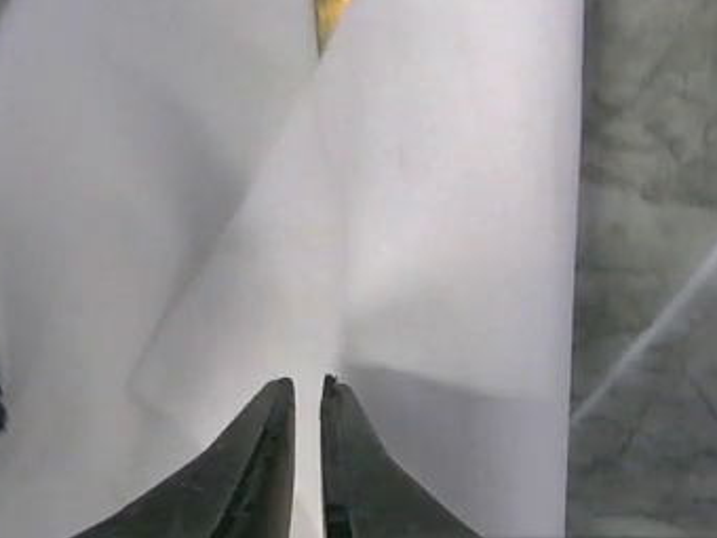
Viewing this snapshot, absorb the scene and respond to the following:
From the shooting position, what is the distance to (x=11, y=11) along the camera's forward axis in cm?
18.1

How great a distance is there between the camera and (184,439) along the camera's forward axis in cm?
18.6

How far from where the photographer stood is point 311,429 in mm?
172

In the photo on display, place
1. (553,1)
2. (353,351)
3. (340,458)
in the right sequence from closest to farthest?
(340,458)
(553,1)
(353,351)

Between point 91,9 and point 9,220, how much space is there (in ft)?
0.159

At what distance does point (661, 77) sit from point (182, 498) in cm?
10.5

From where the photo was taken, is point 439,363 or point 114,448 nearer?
point 439,363

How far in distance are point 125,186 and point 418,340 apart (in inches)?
2.77

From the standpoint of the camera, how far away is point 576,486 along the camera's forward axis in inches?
6.55

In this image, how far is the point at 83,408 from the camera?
0.180 meters

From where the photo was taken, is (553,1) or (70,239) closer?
(553,1)

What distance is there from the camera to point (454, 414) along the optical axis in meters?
0.161

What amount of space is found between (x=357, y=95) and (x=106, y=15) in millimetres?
57

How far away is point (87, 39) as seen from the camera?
6.84 inches

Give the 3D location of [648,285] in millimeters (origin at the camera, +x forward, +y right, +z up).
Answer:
(152, 53, -3)

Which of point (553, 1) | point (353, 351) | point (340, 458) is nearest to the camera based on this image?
point (340, 458)

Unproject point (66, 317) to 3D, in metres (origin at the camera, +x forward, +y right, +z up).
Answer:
(0.178, -0.063, -0.011)

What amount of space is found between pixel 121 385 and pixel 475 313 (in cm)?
8.2

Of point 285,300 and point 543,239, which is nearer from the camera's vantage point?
point 543,239

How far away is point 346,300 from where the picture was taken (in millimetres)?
165

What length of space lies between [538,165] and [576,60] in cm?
1.9

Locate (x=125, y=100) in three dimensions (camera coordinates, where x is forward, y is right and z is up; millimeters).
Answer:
(173, -49, 35)

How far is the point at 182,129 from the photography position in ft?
0.562
